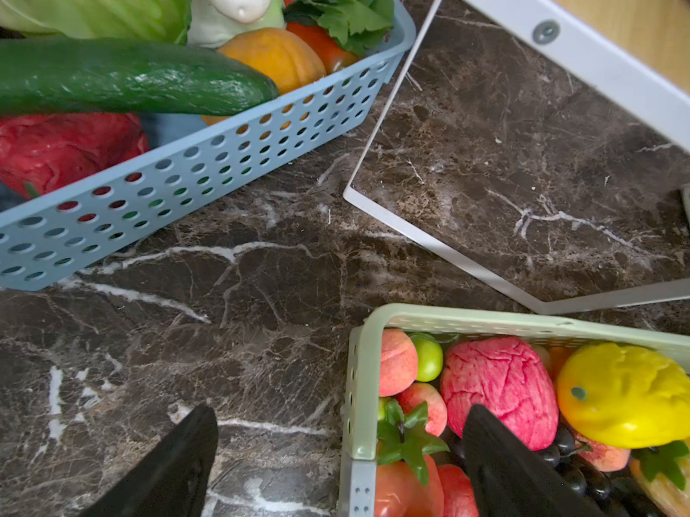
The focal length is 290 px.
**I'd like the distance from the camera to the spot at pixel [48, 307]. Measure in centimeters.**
approx. 17.8 centimeters

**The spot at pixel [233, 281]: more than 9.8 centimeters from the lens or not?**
yes

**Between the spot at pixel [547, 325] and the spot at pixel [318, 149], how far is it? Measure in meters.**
approx. 0.201 meters

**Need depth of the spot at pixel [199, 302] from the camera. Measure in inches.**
approx. 7.8 inches

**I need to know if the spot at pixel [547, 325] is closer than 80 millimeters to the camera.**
no

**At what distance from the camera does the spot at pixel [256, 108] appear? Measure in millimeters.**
approx. 150 millimeters

